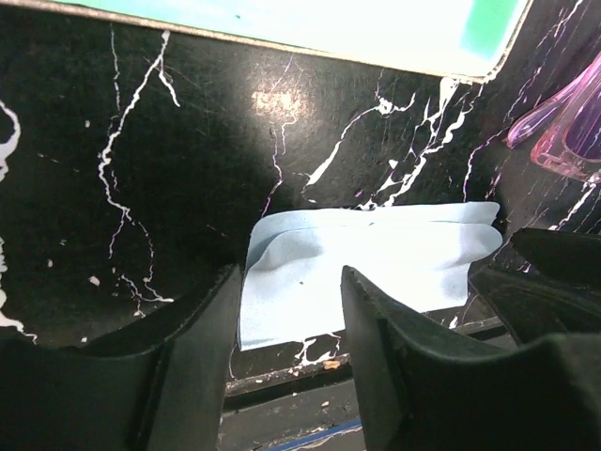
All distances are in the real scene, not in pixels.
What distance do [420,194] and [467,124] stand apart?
0.03 metres

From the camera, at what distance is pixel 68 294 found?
0.13 metres

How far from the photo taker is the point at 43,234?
0.370 ft

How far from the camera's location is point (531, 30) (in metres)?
0.14

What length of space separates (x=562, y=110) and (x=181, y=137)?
15.0cm

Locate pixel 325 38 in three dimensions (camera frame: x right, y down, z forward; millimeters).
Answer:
(9, -54, 104)

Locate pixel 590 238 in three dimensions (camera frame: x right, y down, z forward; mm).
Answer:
(148, 5, 182)

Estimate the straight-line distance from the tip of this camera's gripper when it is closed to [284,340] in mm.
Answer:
51

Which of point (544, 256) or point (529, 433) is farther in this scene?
point (544, 256)

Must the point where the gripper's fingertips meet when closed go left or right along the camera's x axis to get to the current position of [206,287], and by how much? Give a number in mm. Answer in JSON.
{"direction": "left", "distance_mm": 25}

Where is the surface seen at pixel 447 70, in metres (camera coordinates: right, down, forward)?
(0.048, -0.049, 0.113)

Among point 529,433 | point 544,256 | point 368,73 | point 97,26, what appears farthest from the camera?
point 544,256

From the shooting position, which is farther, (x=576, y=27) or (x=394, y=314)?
(x=576, y=27)

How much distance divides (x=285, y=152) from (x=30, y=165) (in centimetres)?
7.6

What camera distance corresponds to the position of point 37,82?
9.1cm

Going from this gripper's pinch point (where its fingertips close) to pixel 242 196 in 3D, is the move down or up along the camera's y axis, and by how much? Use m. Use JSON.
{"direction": "up", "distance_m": 0.029}

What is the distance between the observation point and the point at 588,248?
182 mm

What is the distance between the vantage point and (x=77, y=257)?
0.12 m

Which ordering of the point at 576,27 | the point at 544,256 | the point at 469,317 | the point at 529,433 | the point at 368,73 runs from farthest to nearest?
the point at 469,317 > the point at 544,256 > the point at 576,27 > the point at 368,73 > the point at 529,433

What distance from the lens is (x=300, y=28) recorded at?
0.10m

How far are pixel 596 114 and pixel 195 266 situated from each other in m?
0.17

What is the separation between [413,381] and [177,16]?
0.285ft

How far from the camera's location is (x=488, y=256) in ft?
0.72

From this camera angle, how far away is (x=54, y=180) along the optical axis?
0.345 feet

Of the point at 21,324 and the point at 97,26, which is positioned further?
the point at 21,324

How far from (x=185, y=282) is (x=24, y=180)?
6.4 cm

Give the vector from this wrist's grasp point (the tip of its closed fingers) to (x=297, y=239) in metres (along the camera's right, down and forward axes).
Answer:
(0.003, -0.014, 0.003)
